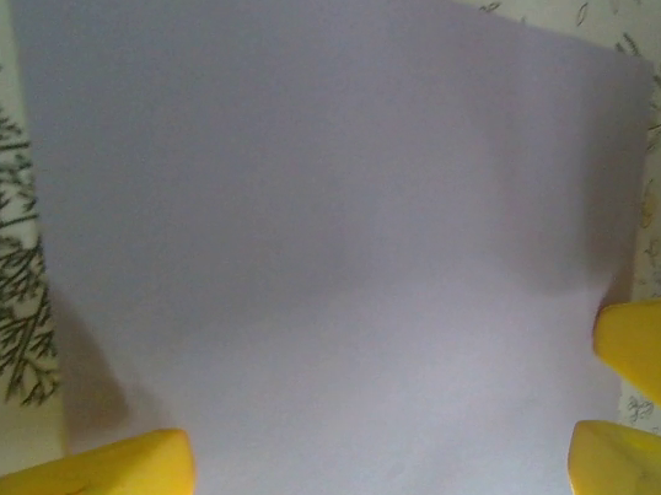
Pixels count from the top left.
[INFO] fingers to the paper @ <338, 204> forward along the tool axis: 4cm
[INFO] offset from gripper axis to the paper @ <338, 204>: left: 1cm, then up: 4cm
